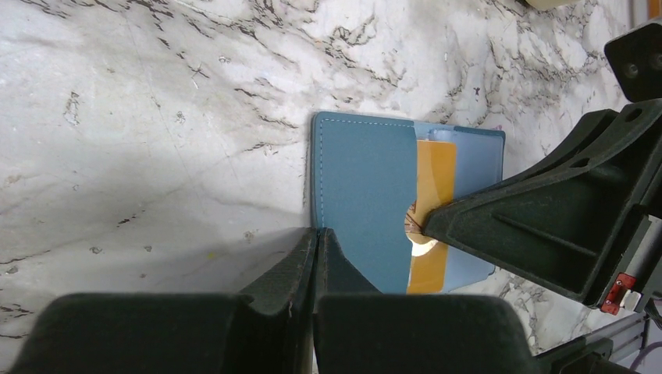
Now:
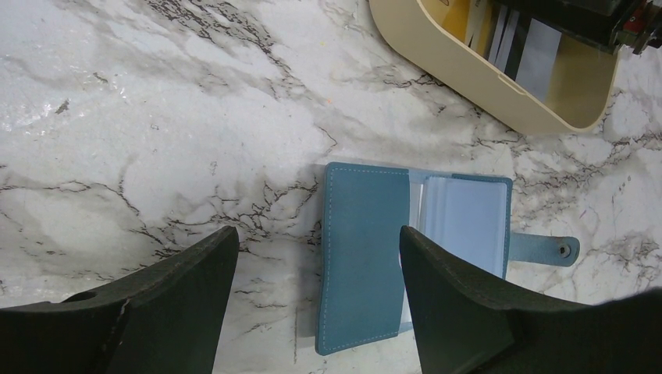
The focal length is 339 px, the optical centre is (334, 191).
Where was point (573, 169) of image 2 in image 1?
[559, 67]
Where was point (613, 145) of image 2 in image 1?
[587, 55]
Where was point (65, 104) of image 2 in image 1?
out of view
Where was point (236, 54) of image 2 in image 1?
out of view
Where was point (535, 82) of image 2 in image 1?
out of view
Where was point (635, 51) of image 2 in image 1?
out of view
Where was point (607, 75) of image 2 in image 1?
out of view
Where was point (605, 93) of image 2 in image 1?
out of view
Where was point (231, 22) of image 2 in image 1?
out of view
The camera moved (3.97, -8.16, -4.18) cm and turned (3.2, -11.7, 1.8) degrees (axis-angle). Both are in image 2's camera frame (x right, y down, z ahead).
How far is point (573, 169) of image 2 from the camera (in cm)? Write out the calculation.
Match in image 1: (559, 67)
Lens distortion: small
Corrected for the turn = (559, 67) rotated by (-3.2, 11.7, -1.8) degrees = (665, 59)
Shift in y = 59 - 169 = -110 px
Pixels from centre = 59 - 191 = -132 px
Depth = (focal length · move down - pixels from centre · move ahead) / shift = (339 · (-8.16) - (-132) · (-4.18)) / (-110) = (-2766.24 - 551.76) / (-110) = -3318 / (-110) = 30.2 cm
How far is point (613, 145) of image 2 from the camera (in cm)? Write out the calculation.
Match in image 1: (587, 55)
Lens distortion: small
Corrected for the turn = (587, 55) rotated by (-3.2, 11.7, -1.8) degrees = (702, 41)
Shift in y = 41 - 145 = -104 px
Pixels from centre = 41 - 191 = -150 px
Depth = (focal length · move down - pixels from centre · move ahead) / shift = (339 · (-8.16) - (-150) · (-4.18)) / (-104) = (-2766.24 - 627) / (-104) = -3393.24 / (-104) = 32.6 cm
